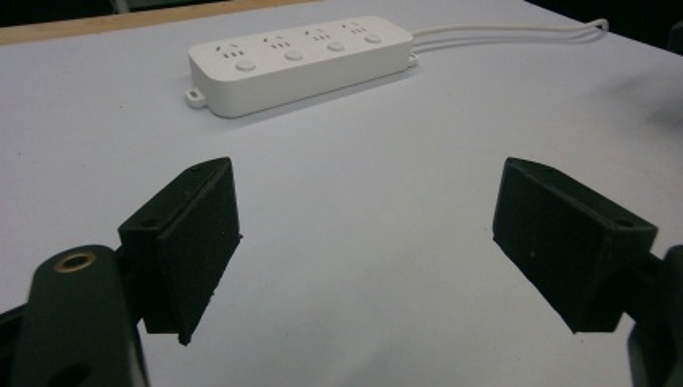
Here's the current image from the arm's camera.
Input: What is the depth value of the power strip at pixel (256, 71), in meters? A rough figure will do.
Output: 0.26 meters
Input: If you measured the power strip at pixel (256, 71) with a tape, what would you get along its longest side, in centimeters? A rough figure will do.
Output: 20 centimeters
